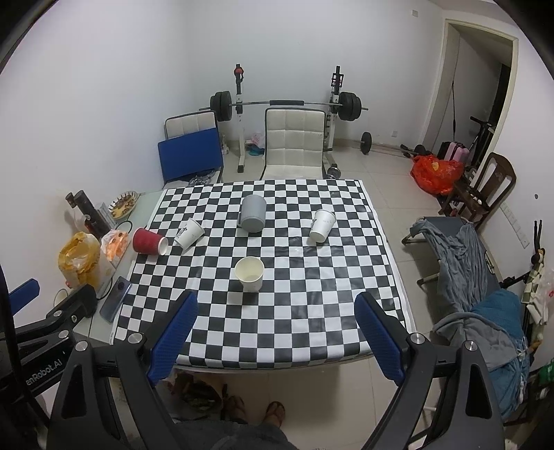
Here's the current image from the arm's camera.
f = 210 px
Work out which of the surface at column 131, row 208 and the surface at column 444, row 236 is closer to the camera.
The surface at column 131, row 208
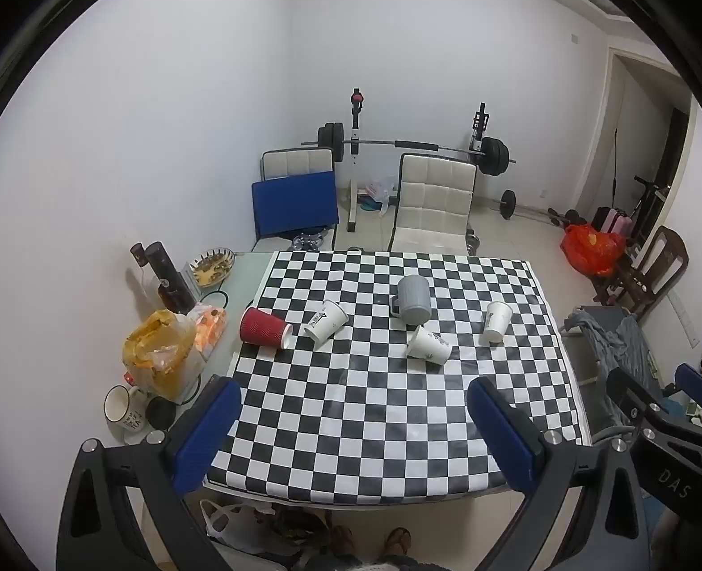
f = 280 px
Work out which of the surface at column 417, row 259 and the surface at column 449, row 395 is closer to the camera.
The surface at column 449, row 395
